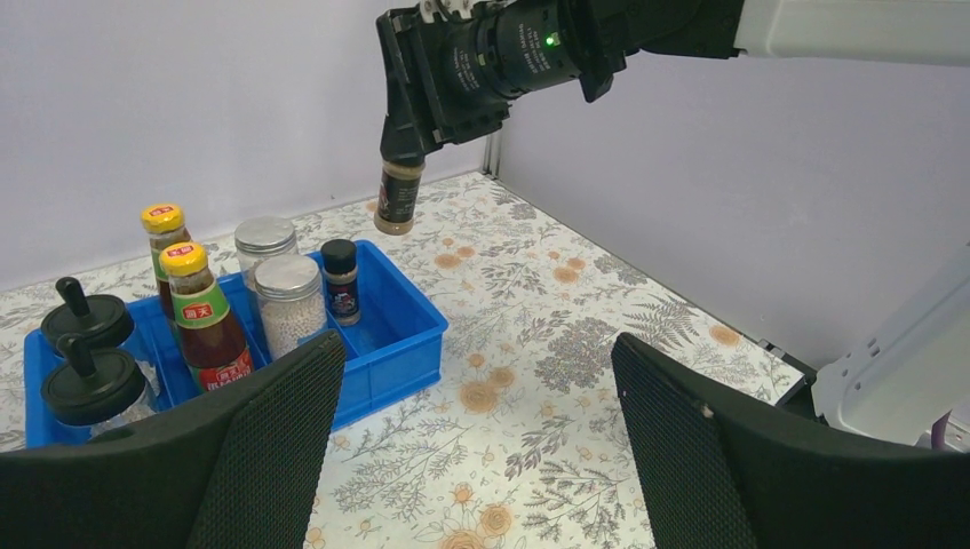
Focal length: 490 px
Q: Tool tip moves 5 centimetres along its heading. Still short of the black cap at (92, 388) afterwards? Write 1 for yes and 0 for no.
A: 1
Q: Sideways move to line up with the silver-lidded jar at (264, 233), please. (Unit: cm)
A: 22.3 centimetres to the left
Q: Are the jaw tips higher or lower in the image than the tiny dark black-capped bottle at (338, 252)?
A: Lower
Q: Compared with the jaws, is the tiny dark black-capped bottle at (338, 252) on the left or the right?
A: Left
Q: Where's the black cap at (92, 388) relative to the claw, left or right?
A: Left
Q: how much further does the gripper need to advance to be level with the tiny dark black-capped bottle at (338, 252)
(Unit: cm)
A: 30.2 centimetres
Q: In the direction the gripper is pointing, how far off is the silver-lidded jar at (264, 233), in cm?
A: 27.2 centimetres
